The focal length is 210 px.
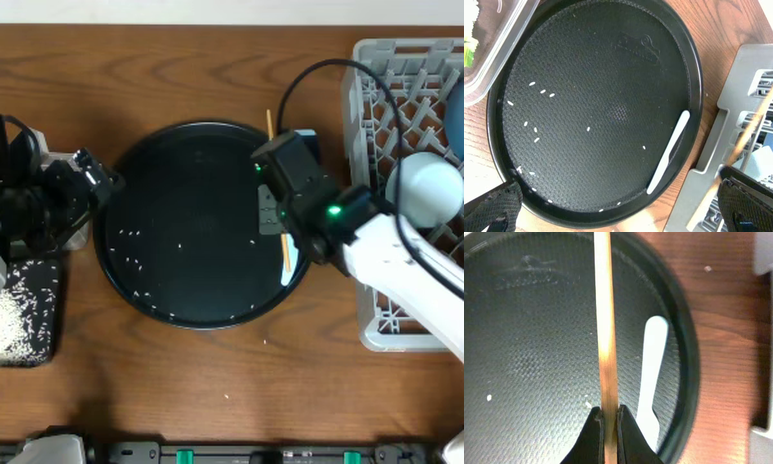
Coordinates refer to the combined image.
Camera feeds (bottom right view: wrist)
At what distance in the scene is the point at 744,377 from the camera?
208 millimetres

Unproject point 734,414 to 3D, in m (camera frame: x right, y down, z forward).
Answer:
(0.113, 0.065, 0.207)

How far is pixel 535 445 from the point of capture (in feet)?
0.726

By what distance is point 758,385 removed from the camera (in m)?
0.206

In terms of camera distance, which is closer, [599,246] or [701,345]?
[599,246]

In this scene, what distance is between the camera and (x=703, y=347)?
21.7cm

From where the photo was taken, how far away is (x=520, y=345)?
0.234 meters

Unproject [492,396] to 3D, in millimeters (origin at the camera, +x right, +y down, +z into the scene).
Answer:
(-143, 55, 231)

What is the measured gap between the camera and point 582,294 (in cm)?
23.1

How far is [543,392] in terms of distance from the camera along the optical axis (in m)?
0.226

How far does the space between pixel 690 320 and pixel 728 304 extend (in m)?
0.044

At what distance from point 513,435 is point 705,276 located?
269mm

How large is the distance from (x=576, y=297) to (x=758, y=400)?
213 millimetres

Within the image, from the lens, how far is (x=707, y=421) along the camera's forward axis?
0.689 feet

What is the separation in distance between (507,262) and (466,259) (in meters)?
0.055

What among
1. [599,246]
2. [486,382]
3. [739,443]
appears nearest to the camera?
[599,246]

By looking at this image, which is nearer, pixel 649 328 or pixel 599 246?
pixel 599 246
